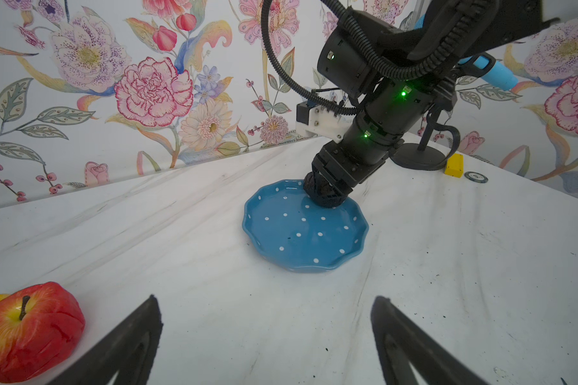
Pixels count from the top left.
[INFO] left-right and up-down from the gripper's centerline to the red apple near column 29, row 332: 20.5 centimetres left, 10.0 centimetres down
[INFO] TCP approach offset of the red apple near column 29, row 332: 5.1 centimetres
